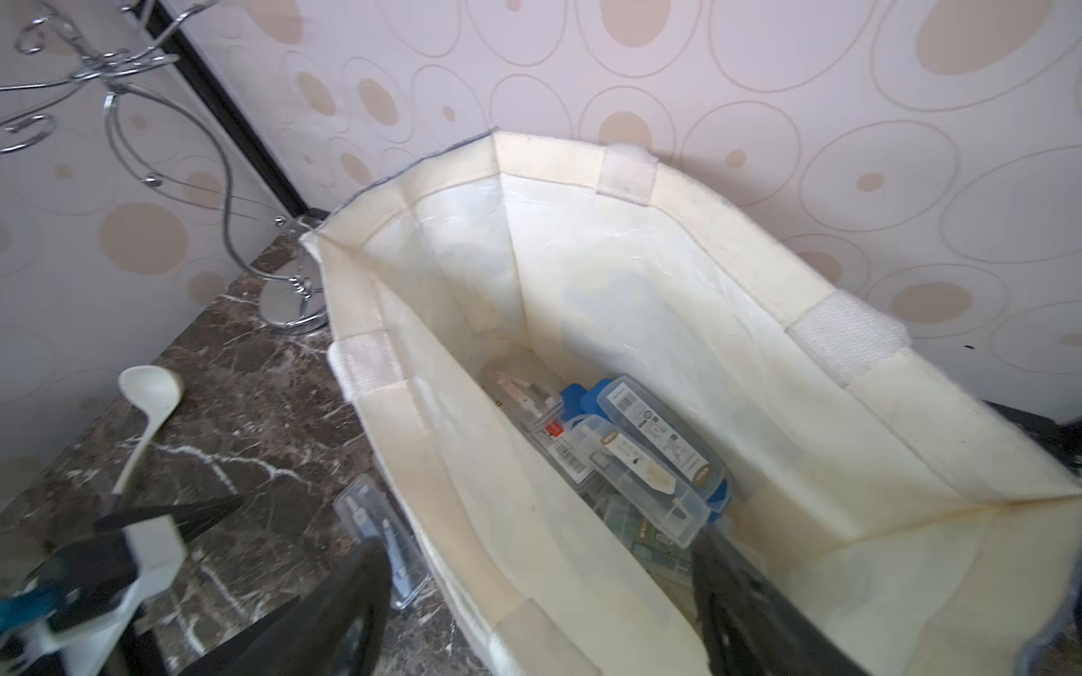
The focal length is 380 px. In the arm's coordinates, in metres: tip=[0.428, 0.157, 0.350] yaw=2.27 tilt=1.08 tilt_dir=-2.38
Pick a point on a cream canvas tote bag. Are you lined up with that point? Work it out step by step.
Cream canvas tote bag: pixel (731, 280)
Spot straight below the gripper: (561, 584)
Offset right in the image: about 0.104 m
Offset up in the image: about 0.141 m
Image right, in the arm's axes = (cos(yaw), sin(yaw)) = (cos(2.27), sin(2.27)) = (-0.644, 0.765)
Image up, in the arm's axes = (-sin(yaw), cos(yaw)) = (-0.765, -0.644)
Move = offset right * image right + offset up * image up = 0.104 * (-0.644, 0.765) + 0.141 * (-0.765, -0.644) = (-0.175, -0.011) m
Target = tip + move = (0.428, 0.157) + (-0.175, -0.011) = (0.253, 0.146) m
Length of the move = sqrt((-0.175)^2 + (-0.011)^2) = 0.175 m
Lined up (within 0.02 m)? 0.175 >= 0.02, so no
